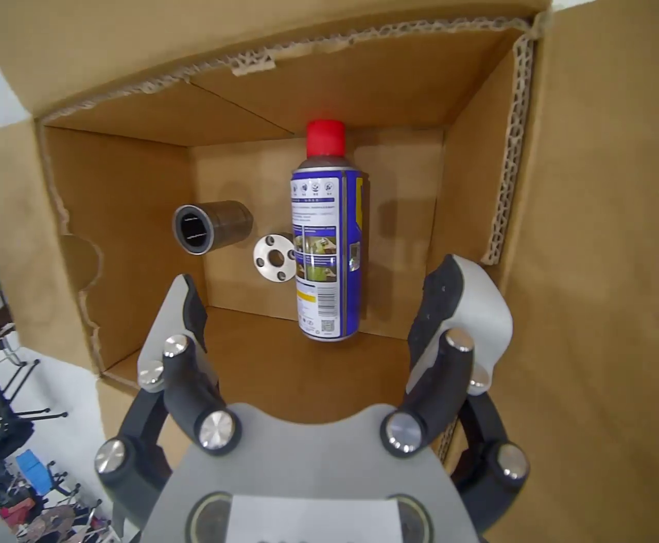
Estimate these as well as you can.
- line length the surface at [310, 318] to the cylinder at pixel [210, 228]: 12.7 cm
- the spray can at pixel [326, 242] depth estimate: 20.3 cm
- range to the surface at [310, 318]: 22.9 cm
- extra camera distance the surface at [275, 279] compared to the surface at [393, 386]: 5.6 cm
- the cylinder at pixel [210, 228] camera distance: 23.1 cm
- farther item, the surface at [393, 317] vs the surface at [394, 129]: the surface at [393, 317]
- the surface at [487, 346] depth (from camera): 7.4 cm
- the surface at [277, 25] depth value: 7.7 cm
